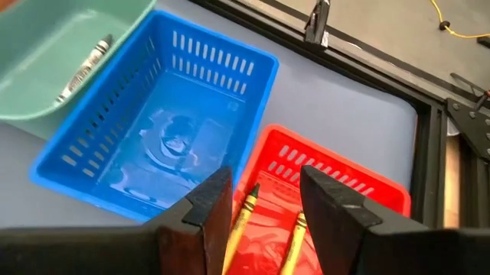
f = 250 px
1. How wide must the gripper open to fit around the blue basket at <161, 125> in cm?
11.2 cm
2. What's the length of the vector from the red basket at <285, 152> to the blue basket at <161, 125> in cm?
11.0 cm
